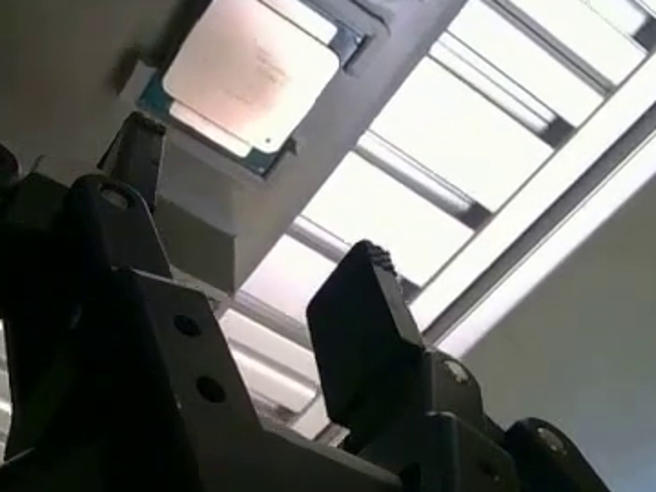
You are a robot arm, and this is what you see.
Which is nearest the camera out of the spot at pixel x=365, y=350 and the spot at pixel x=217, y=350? the spot at pixel x=217, y=350
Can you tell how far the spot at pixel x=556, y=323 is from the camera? approx. 1.412 m
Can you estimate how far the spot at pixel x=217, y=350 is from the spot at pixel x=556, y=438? approx. 0.061 m
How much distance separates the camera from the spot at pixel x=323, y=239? approx. 0.270 m
